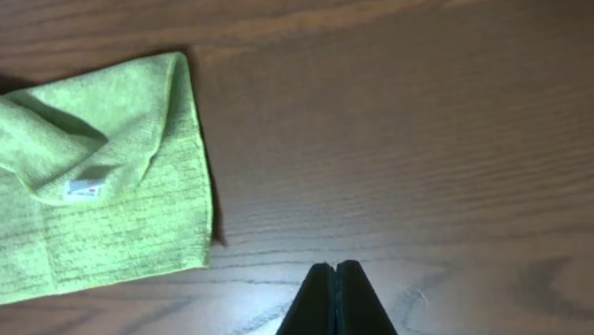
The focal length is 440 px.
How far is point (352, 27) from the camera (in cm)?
31.2
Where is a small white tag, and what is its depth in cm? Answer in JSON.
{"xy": [83, 189], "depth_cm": 34.9}
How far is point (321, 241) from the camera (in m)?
0.32
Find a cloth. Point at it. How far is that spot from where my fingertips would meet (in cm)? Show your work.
Where the fingertips would meet: at (328, 294), depth ≈ 9.5 cm
Cloth: at (57, 190), depth ≈ 35.1 cm
Ahead = object depth - fingertip depth = 35.1 - 9.5 = 25.6 cm
Right of the fingertips ≈ -22.0 cm
Down from the fingertips ≈ 1.1 cm
Distance = √(ahead² + right² + down²) = √(25.6² + (-22.0)² + 1.1²) = 33.8 cm
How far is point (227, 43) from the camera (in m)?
0.33
